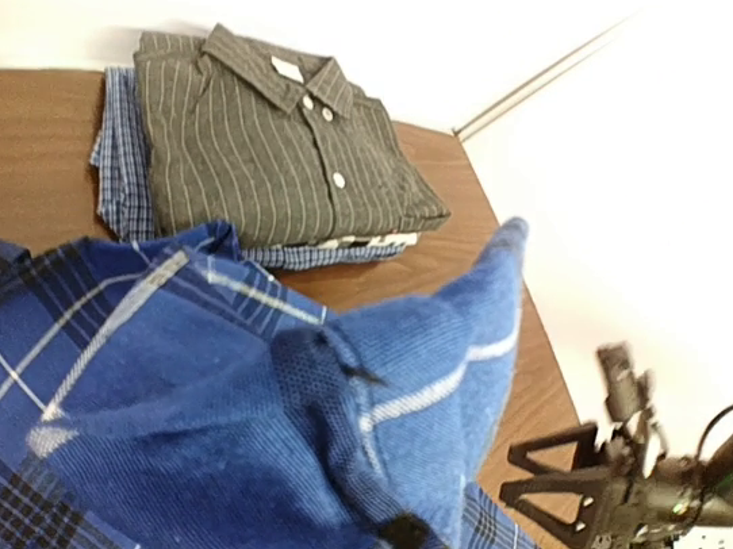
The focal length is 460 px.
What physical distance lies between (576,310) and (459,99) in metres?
0.412

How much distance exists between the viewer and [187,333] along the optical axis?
0.177 m

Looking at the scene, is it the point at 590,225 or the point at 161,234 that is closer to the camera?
the point at 161,234

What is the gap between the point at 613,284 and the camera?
66.7 centimetres

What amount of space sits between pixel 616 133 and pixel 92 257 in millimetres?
737

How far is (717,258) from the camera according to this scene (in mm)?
546

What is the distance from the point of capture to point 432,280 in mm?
554

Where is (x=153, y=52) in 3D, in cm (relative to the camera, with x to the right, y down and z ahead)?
(-17.0, -17.6, 30.6)

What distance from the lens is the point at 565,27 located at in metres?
0.607

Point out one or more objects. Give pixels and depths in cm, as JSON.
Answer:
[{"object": "blue checked folded shirt", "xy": [121, 154], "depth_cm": 30.5}]

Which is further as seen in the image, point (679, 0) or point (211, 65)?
point (679, 0)

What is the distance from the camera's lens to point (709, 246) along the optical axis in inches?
21.81

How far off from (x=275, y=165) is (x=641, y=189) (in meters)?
0.592

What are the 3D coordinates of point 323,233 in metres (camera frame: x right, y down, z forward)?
(-0.031, -0.030, 0.334)

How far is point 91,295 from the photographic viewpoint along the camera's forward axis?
0.261 m

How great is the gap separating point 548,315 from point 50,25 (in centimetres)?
80.1

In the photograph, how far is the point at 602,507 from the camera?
0.783 ft
